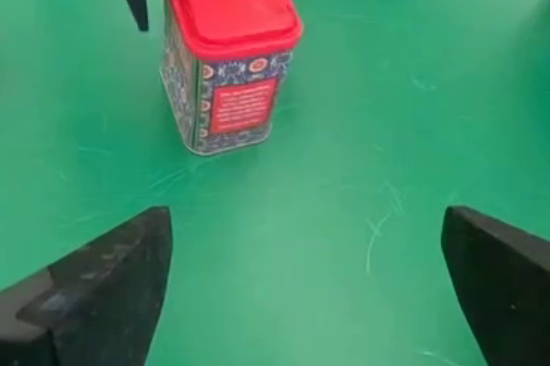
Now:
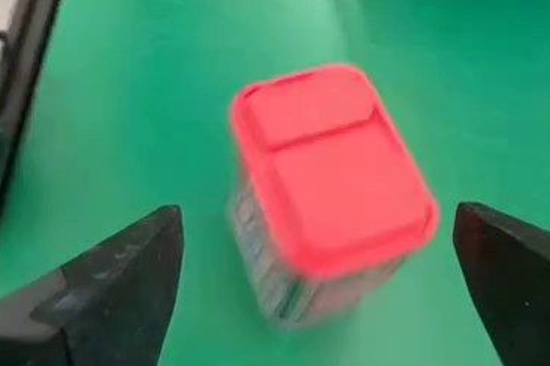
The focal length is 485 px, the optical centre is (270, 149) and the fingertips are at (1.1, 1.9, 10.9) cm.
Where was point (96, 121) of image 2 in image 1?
[12, 23]
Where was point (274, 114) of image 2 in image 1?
out of view
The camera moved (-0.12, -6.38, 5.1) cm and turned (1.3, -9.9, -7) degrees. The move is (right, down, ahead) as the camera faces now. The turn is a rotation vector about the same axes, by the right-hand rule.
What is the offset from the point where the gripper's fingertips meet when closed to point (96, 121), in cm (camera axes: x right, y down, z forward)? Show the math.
In image 1: (12, 23)
Lens distortion: small
Without the rotation = (12, 23) rotated by (-1.3, 9.9, 7) degrees = (127, 20)
Parallax in y = 20 − 121 = -101 px
Pixels from centre = 20 − 149 = -129 px
Depth = (focal length × move down − pixels from centre × move ahead) / parallax = (485 × (-6.38) − (-129) × 5.1) / (-101) = (-3094.3 − (-657.9)) / (-101) = -2436.4 / (-101) = 24.1 cm
Right of the camera = (x − centre x) × depth / focal length = (96 − 270) × 24.1 / 485 = -8.6 cm
Down from the camera = (y − centre y) × depth / focal length = (121 − 149) × 24.1 / 485 = -1.4 cm
From the fingertips = (right, down, depth) − fingertips = (-8.6, -1.4, 24.1) − (1.1, 1.9, 10.9) = (-9.7, -3.3, 13.2) cm
Between the fingers? no
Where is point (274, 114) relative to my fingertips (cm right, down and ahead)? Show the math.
In image 1: out of view, so can't triangulate
Estimated depth ≈ 14.7 cm
Right of the camera = (x − centre x) × depth / focal length = (274 − 270) × 14.7 / 485 = 0.1 cm
Down from the camera = (y − centre y) × depth / focal length = (114 − 149) × 14.7 / 485 = -1.1 cm
From the fingertips = (right, down, depth) − fingertips = (0.1, -1.1, 14.7) − (1.1, 1.9, 10.9) = (-1.0, -3.0, 3.8) cm
Between the fingers? no
